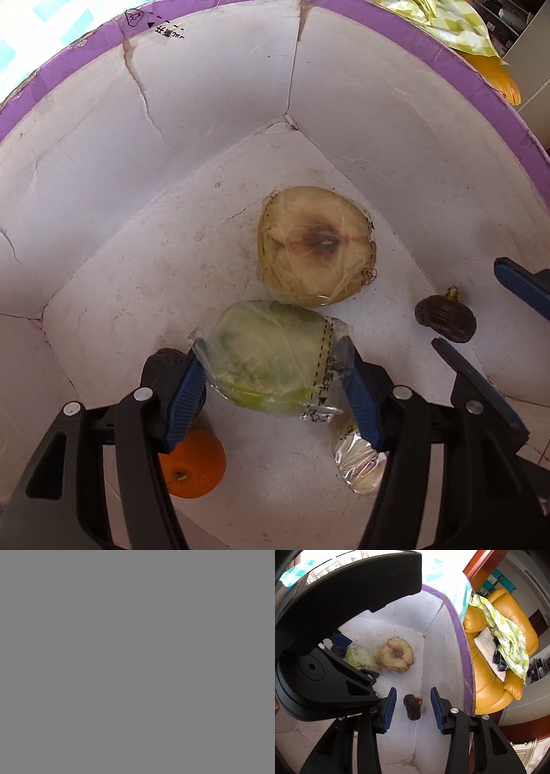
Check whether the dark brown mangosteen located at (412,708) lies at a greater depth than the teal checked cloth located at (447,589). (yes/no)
No
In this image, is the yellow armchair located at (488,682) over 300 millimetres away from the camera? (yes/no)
Yes
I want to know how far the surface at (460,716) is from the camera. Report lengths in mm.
63 millimetres
